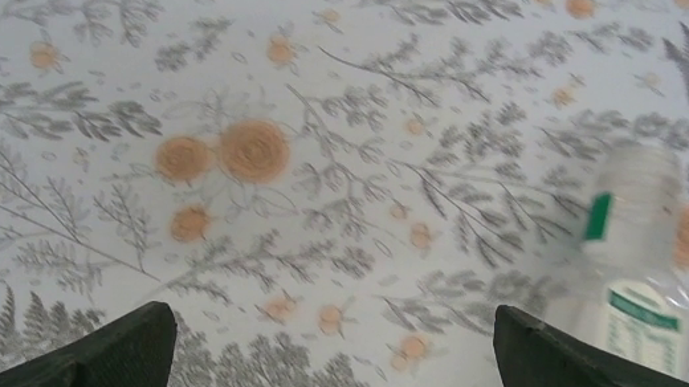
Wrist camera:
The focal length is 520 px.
- Does the end effector need a leftward or rightward shift to align with the bottle? Tell me briefly.
- Right, that's it.
- how far is the bottle in front of gripper along the direction its pointing
Tell me briefly.
- 0.052 m along the approach axis.
